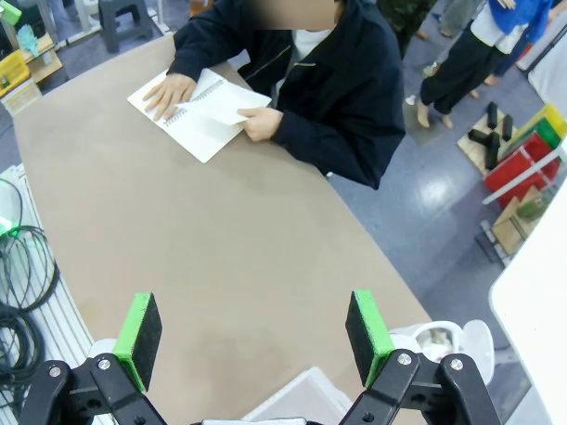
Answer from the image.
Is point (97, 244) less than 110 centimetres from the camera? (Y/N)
Y

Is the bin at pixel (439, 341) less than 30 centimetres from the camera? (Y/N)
N

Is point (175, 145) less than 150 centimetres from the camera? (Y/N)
Y

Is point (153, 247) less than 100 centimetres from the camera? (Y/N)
Y

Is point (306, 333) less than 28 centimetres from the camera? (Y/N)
N

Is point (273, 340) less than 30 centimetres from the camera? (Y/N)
N

